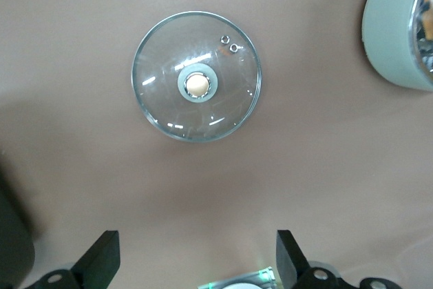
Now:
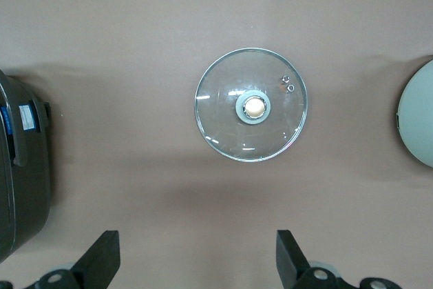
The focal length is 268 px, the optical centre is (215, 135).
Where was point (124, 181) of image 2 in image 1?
[96, 196]
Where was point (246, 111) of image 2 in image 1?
[189, 92]
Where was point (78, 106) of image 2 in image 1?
[16, 138]
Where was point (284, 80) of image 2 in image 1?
[223, 41]
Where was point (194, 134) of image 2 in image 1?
[149, 128]
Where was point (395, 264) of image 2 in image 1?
[392, 191]
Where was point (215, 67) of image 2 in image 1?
[143, 49]
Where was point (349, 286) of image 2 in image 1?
on the gripper
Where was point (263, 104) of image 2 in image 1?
[206, 78]
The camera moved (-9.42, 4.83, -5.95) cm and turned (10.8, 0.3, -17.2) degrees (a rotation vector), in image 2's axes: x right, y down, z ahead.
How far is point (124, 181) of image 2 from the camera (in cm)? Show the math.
In image 1: (96, 196)
Lens distortion: small
Without the rotation = (96, 196) rotated by (-10.8, -0.3, 17.2) degrees = (67, 210)
Shift in x = 67 - 124 = -57 px
Pixels from centre = 67 - 215 = -148 px
Depth = (focal length · move right - pixels from centre · move ahead) / shift = (268 · (-9.42) - (-148) · (-5.95)) / (-57) = (-2524.56 - 880.6) / (-57) = -3405.16 / (-57) = 59.7 cm
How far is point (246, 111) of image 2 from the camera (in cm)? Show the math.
In image 1: (189, 92)
Lens distortion: small
Without the rotation = (189, 92) rotated by (-10.8, -0.3, 17.2) degrees = (194, 136)
Shift in x = 194 - 246 = -52 px
Pixels from centre = 194 - 215 = -21 px
Depth = (focal length · move right - pixels from centre · move ahead) / shift = (268 · (-9.42) - (-21) · (-5.95)) / (-52) = (-2524.56 - 124.95) / (-52) = -2649.51 / (-52) = 51.0 cm
